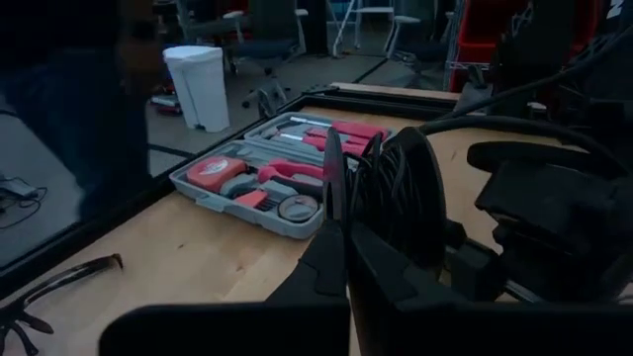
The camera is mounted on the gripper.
If I wanted my jaws lined up with the tool case at (x=264, y=149), how far would I slide sideways? left: 3.4 inches
Going 20 inches along the direction the fingers point: short of the tool case at (x=264, y=149) still? Reply YES or NO. NO
